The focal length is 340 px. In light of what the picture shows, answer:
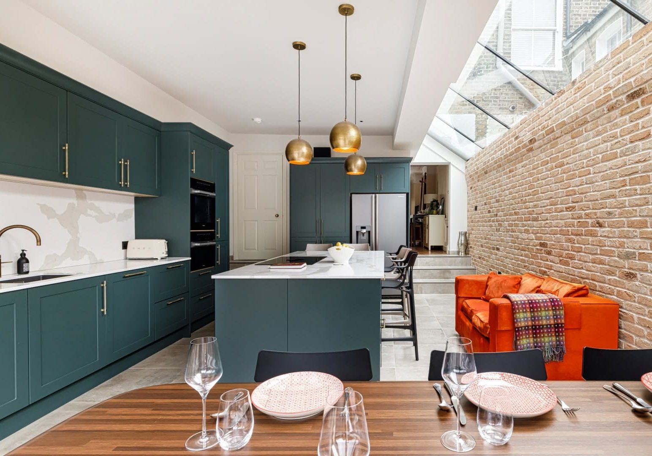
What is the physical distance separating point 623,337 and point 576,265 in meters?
0.75

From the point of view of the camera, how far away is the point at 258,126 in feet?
20.4

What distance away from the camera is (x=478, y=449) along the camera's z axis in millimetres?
772

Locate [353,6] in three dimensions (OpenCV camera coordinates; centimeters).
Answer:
(22, -178, 273)

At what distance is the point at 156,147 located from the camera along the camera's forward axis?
4039mm

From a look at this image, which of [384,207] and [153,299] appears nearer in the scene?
[153,299]

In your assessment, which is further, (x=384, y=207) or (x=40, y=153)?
(x=384, y=207)

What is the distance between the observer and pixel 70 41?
3.14 m

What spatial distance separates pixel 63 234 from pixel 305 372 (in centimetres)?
312

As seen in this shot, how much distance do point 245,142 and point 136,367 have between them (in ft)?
15.2

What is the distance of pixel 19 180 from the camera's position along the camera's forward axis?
2574mm

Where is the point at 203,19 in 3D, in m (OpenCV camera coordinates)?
(-1.05, -1.78, 2.91)

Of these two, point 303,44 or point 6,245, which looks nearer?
point 6,245

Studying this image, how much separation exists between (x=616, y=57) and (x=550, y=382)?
9.15 feet

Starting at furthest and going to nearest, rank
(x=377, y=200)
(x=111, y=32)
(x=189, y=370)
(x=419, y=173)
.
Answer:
(x=419, y=173), (x=377, y=200), (x=111, y=32), (x=189, y=370)

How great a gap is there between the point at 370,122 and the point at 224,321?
4.40 metres

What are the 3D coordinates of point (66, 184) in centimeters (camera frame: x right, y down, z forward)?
(-217, -36, 283)

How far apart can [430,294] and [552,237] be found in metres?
3.02

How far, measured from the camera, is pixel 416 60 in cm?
300

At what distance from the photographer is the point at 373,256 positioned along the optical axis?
408cm

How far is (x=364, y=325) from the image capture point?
99.3 inches

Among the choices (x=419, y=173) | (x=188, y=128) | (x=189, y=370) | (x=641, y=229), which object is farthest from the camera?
(x=419, y=173)

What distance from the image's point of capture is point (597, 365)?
1.27m
